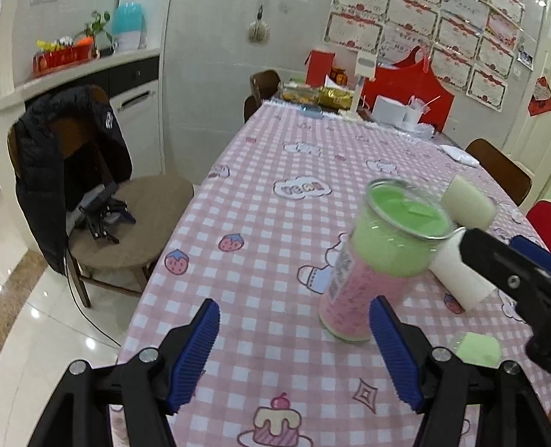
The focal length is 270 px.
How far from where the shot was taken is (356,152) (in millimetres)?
571

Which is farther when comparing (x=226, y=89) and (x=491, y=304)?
(x=226, y=89)

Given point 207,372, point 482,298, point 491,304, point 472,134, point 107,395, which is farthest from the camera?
point 472,134

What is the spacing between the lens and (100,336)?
31.71 inches

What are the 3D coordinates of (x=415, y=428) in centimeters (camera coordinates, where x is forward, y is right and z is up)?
(15.0, 11.6, -17.4)

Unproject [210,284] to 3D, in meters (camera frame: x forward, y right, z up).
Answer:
(0.249, -0.064, -0.058)

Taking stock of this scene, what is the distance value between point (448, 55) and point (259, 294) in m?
1.479

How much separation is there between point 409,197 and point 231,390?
0.648 feet

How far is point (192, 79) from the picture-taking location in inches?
48.41

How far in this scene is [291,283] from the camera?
26.4 cm

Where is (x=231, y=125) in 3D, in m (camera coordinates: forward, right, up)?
(1.382, -0.247, 0.540)

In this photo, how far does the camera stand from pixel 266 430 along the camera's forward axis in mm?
150

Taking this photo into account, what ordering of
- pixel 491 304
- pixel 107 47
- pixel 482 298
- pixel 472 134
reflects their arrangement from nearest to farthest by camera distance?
pixel 482 298 < pixel 491 304 < pixel 107 47 < pixel 472 134

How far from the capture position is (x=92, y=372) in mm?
63

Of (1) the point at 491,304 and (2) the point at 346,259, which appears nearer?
(2) the point at 346,259

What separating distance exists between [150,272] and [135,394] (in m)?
0.741

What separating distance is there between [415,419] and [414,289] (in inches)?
6.21

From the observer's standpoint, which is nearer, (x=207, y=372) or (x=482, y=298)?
(x=207, y=372)

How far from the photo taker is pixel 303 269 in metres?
0.283

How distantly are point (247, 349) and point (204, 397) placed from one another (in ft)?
0.185

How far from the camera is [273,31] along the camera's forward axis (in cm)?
104.6

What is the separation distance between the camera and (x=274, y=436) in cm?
14.8

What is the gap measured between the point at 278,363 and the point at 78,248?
72.2 cm
